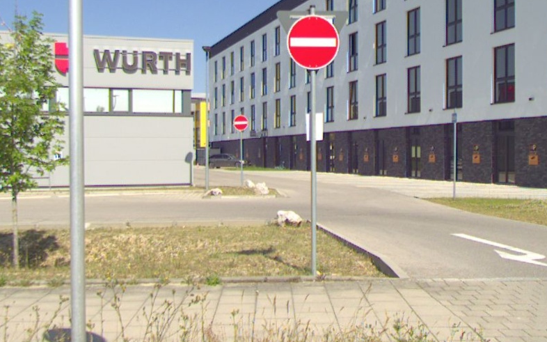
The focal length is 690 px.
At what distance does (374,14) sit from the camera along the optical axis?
43.3m

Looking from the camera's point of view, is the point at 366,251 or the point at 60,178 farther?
the point at 60,178

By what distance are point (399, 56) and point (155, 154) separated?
16406 millimetres

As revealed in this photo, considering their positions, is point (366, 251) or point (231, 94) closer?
point (366, 251)

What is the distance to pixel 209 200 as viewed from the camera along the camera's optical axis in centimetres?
2337

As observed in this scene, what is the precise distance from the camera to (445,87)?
35.6 m

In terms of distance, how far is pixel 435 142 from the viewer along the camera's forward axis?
120 ft

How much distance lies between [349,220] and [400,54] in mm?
25456

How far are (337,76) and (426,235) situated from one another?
37455mm

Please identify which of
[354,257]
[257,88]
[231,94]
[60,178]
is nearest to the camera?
[354,257]

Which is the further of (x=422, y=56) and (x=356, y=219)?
(x=422, y=56)

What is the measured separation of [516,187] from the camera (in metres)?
27.9

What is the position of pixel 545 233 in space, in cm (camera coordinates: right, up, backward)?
(478, -106, -1214)

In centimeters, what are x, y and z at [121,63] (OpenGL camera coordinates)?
(-683, 467, -3099)

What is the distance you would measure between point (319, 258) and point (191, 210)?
11798mm

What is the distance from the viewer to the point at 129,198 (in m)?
24.5

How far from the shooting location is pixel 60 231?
1586 centimetres

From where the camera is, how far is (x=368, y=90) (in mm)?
44135

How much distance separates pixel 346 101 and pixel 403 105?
8348 millimetres

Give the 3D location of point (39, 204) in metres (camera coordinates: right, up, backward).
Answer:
(-7.76, -1.06, -23.00)

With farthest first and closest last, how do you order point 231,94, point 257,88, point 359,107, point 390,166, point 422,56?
point 231,94 > point 257,88 > point 359,107 > point 390,166 > point 422,56

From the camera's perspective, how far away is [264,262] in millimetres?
8750

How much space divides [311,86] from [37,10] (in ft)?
139
